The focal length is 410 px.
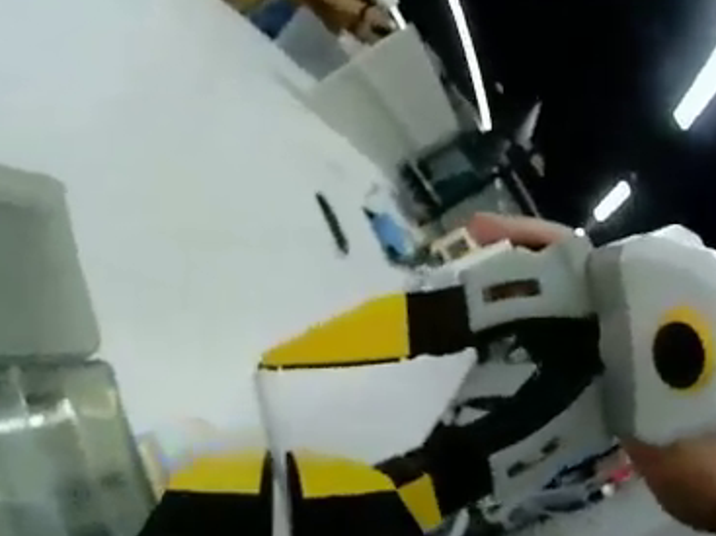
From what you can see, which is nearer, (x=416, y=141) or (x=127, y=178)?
(x=127, y=178)

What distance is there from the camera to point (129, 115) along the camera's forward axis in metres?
0.343

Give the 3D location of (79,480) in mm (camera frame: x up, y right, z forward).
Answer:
(-112, -137, 156)

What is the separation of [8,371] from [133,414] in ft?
0.352

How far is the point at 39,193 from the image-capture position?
18.8 cm

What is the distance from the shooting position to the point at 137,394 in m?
0.221

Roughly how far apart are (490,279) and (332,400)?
1.092 ft

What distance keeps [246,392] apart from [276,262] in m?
0.188

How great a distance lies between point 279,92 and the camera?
0.893 metres

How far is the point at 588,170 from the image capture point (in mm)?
4268

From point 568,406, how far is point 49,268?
258 millimetres

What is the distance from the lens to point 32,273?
0.170 meters

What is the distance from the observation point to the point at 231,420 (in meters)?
0.285

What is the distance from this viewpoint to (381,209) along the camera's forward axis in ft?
3.912

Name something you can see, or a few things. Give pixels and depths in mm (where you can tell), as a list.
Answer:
- thin clear divider (356,420)
- white table (22,34): 239 mm

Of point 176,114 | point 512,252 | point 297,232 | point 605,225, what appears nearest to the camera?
point 512,252

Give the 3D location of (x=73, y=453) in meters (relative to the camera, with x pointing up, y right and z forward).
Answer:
(-0.098, -0.142, 0.161)

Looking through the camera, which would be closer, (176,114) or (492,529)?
(176,114)
